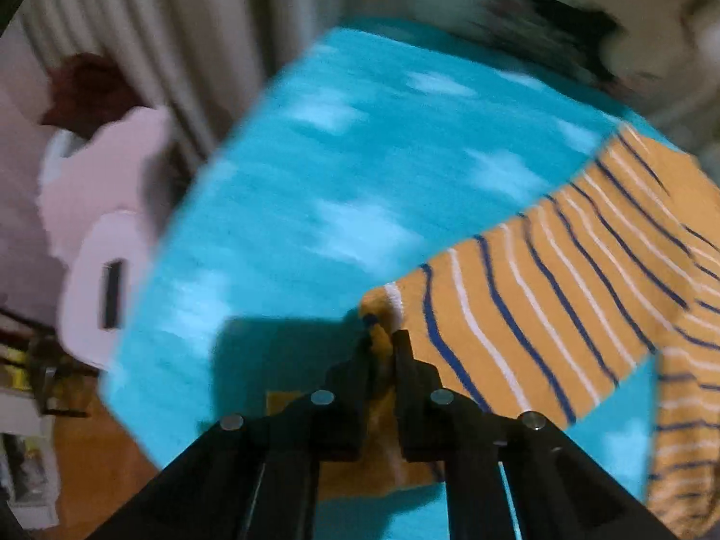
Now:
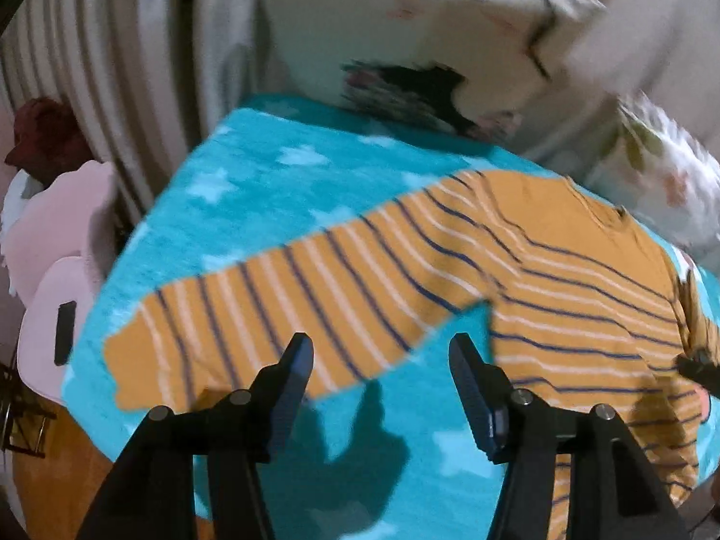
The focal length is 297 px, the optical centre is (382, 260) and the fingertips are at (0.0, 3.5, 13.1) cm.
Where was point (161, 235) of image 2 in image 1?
[252, 174]
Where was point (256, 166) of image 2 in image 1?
[382, 89]
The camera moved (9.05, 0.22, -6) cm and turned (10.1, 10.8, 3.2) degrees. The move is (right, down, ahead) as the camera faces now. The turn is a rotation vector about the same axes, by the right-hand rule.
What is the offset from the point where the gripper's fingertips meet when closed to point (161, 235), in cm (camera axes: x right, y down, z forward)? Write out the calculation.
Match in image 1: (252, 174)
Lens distortion: too large to triangulate
Estimated depth ≈ 23.6 cm
Right of the camera ≈ -22.1 cm
Down from the camera ≈ -2.5 cm
Offset = (right, down, depth) − fingertips = (-22.1, -2.5, 23.6) − (0.0, 3.5, 13.1) = (-22.1, -6.0, 10.5) cm
Between the fingers? no
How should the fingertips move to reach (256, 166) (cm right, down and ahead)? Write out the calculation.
Match in image 1: (382, 89)
Lens distortion: too large to triangulate
Estimated depth ≈ 30.2 cm
Right of the camera ≈ -14.2 cm
Down from the camera ≈ -10.5 cm
Offset = (right, down, depth) − fingertips = (-14.2, -10.5, 30.2) − (0.0, 3.5, 13.1) = (-14.2, -14.0, 17.1) cm
Between the fingers? no
